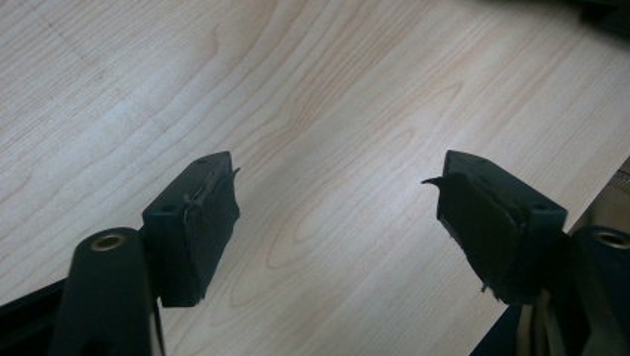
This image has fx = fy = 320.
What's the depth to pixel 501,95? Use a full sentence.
From the lens, pixel 501,95 is about 0.224m away.
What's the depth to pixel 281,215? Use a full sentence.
From the lens, pixel 281,215 is about 0.194m away.
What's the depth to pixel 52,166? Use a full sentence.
From the lens, pixel 52,166 is about 0.179m away.
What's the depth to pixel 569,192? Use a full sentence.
From the lens, pixel 569,192 is about 0.226m away.
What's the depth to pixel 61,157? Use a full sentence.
From the lens, pixel 61,157 is about 0.180m away.
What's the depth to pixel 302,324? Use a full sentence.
From the lens, pixel 302,324 is about 0.190m away.
